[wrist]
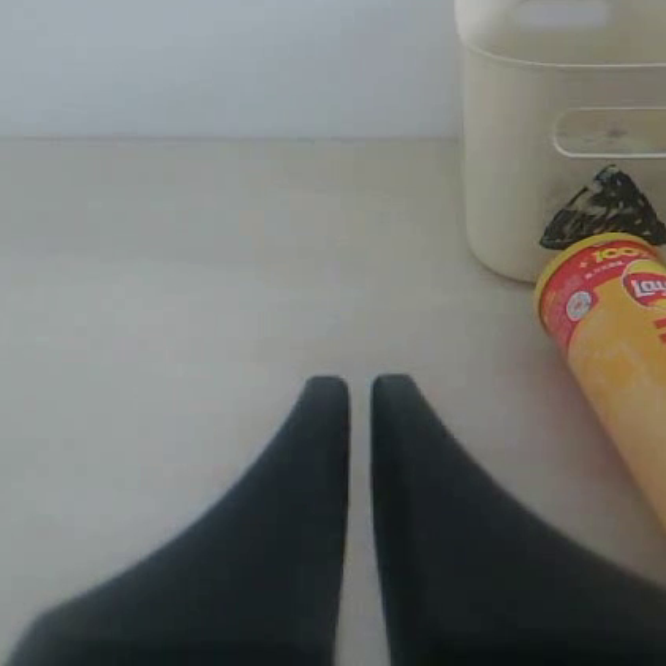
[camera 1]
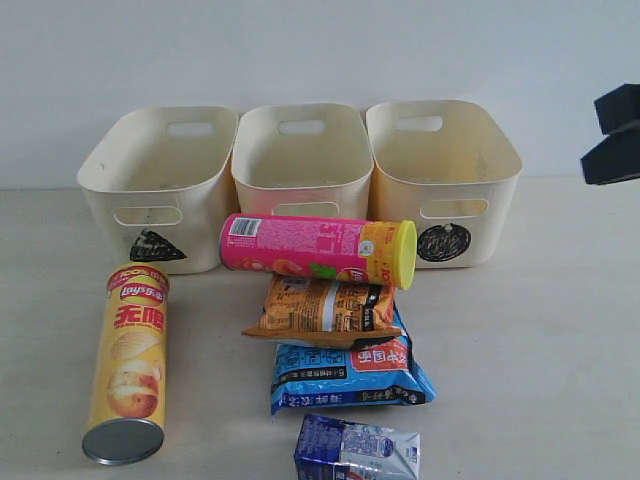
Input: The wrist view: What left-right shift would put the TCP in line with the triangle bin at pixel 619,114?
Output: right 5.4 inches
